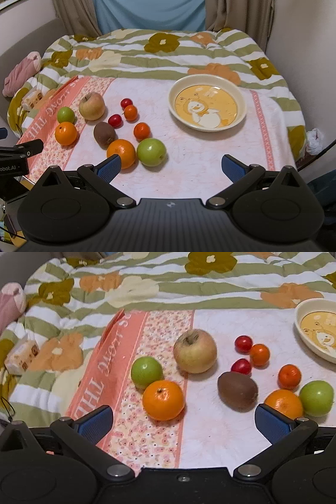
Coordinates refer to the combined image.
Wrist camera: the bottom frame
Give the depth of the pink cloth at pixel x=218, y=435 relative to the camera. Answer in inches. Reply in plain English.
From where the picture was taken, the pink cloth at pixel x=218, y=435 is about 11.6 inches away.

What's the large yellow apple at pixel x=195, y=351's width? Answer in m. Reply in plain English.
From the image, the width of the large yellow apple at pixel x=195, y=351 is estimated at 0.069 metres.

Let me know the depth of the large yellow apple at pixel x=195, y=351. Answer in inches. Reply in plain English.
From the lens, the large yellow apple at pixel x=195, y=351 is about 13.2 inches away.

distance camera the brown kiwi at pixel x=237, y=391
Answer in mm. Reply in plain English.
Looking through the camera, the brown kiwi at pixel x=237, y=391 is about 304 millimetres away.

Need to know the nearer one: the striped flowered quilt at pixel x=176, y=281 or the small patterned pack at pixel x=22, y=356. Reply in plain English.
Comparing the striped flowered quilt at pixel x=176, y=281 with the small patterned pack at pixel x=22, y=356, the nearer to the camera is the small patterned pack.

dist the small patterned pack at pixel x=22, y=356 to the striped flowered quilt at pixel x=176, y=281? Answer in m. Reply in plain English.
A string stretched from the small patterned pack at pixel x=22, y=356 to the striped flowered quilt at pixel x=176, y=281 would measure 0.728 metres.

